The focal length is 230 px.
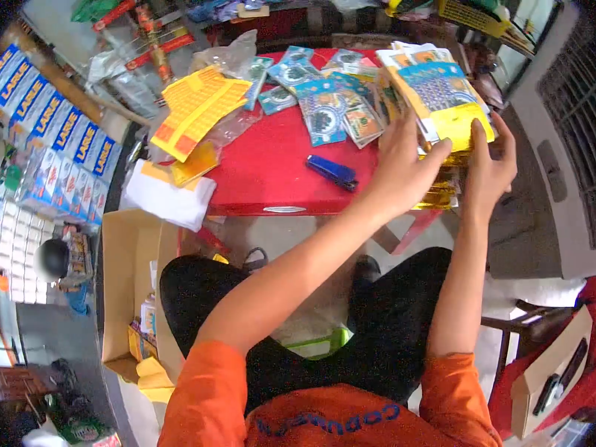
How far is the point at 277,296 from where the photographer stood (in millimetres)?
220

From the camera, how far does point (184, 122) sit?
0.375 meters

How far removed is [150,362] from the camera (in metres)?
0.497

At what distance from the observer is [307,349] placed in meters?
0.697

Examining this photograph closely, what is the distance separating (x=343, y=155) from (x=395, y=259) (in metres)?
0.523

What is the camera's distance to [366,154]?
1.222 ft

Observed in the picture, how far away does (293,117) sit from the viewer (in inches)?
16.06

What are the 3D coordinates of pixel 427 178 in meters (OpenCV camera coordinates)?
(0.139, -0.048, 0.215)

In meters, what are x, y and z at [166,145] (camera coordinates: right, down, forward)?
(-0.249, -0.148, 0.367)

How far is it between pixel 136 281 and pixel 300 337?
2.580 ft

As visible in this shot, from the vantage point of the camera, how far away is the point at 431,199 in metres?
0.333

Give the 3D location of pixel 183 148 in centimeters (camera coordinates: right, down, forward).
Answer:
(-20.4, -13.3, 35.7)

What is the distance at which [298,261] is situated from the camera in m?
0.224

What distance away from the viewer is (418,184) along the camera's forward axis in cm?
21.6
